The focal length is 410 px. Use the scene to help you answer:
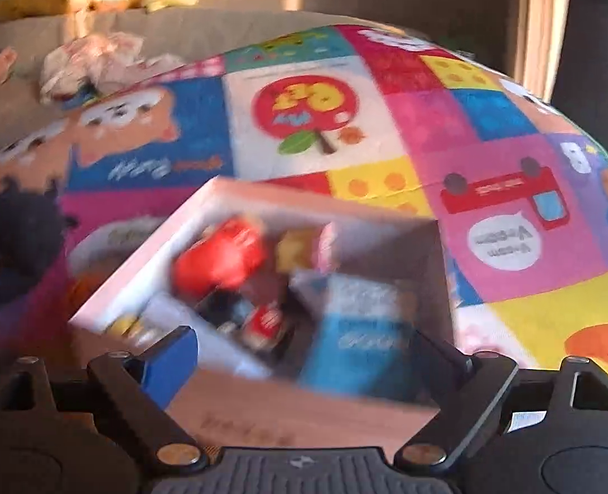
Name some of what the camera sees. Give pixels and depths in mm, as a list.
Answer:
- black plush [20,237]: 274 mm
- red toy [221,262]: 286 mm
- blue pack [363,337]: 233 mm
- box [285,410]: 175 mm

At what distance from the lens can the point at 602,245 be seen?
1.301ft

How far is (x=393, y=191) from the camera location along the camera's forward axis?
1.430 feet

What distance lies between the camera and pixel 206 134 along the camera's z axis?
466 millimetres

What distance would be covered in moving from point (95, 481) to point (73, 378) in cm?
4.0

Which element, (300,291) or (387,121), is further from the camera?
(387,121)

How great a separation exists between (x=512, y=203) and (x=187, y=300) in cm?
35.5

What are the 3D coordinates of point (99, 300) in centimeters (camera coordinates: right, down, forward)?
(-10.9, 2.9, 20.3)

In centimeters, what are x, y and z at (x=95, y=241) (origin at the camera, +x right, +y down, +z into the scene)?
(-19.6, -0.4, 35.7)

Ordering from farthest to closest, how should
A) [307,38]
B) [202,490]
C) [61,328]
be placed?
[307,38] > [61,328] > [202,490]

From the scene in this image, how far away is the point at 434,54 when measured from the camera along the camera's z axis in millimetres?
572

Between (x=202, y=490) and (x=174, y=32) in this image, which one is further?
(x=174, y=32)

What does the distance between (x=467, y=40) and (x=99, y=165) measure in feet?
3.834

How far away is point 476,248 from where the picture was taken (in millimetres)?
397

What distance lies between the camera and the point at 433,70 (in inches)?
20.83

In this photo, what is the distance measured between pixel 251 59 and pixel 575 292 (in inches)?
20.13

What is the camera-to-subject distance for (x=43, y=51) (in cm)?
134.0

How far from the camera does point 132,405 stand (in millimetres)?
69
